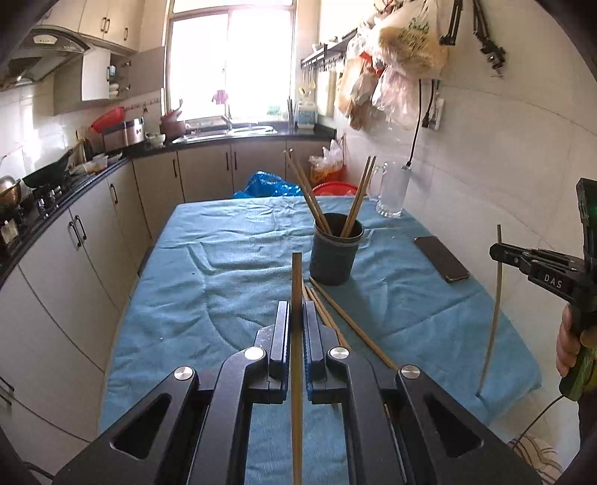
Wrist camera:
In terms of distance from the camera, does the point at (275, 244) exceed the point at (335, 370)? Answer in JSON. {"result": true}
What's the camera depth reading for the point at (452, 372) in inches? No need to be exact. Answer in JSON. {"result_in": 10}
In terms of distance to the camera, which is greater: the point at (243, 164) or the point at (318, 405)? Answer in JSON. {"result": "point at (243, 164)"}
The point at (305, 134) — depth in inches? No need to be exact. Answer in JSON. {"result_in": 57}
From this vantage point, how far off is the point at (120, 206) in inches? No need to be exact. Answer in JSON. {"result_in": 43}
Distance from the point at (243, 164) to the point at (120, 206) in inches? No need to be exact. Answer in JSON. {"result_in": 34}
